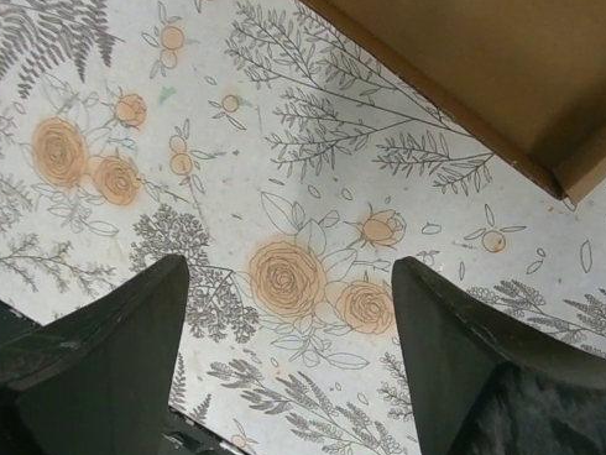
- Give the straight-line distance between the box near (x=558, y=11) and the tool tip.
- About 139mm from the box near (x=558, y=11).
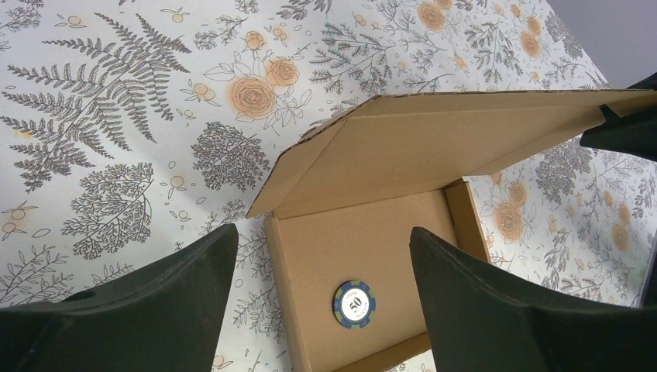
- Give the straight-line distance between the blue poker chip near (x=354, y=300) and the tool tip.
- About 159mm from the blue poker chip near (x=354, y=300).
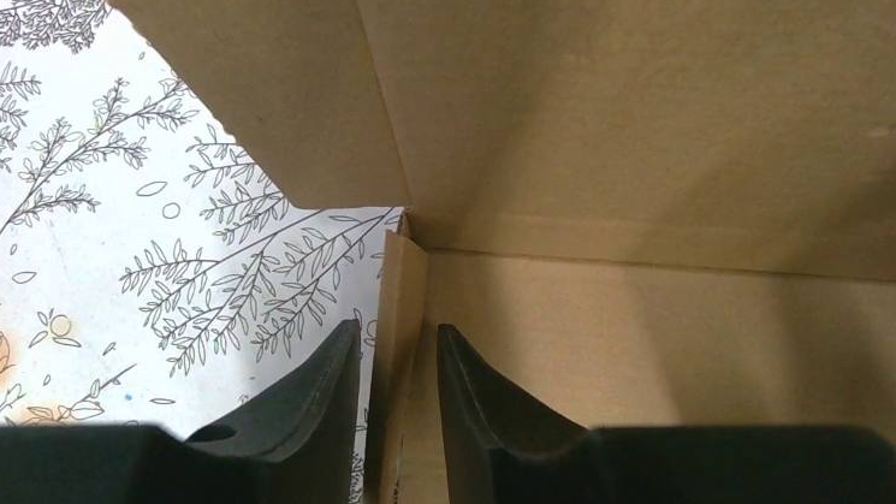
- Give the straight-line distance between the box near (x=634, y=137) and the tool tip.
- About 84mm from the box near (x=634, y=137).
